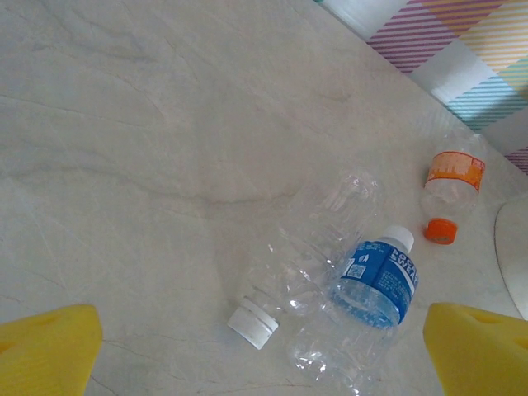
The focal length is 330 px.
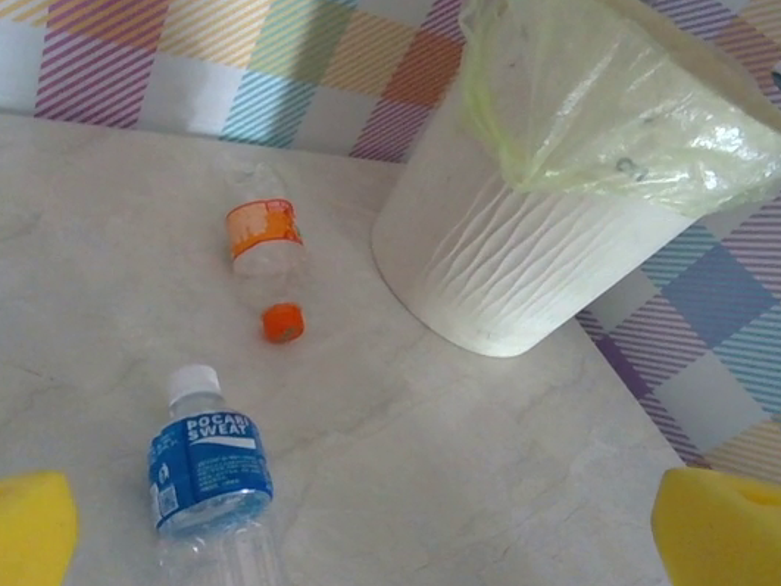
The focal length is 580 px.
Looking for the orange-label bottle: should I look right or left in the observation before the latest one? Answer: Right
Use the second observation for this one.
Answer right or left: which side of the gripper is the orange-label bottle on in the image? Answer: Left
